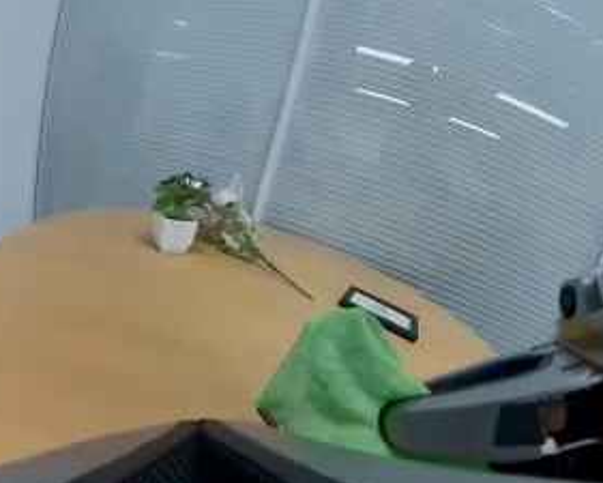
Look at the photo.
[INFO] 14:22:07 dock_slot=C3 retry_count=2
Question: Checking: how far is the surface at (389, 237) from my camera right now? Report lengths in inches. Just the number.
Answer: 40.2

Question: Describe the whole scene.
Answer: A gripper holds a green cloth over a light wooden table with a curved edge. On the table are a small plant in a white pot, a long-stemmed artificial-looking flower spray and a flat black-edged rectangular object. Behind the table are window panels with horizontal blinds and reflections of lights.

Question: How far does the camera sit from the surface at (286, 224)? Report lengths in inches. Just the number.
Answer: 41.6

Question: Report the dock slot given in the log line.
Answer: The dock slot is C3.

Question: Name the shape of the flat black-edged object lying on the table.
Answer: Rectangular

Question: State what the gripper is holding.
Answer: A green cloth

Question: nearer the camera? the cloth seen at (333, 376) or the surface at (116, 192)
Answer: cloth seen at (333, 376)

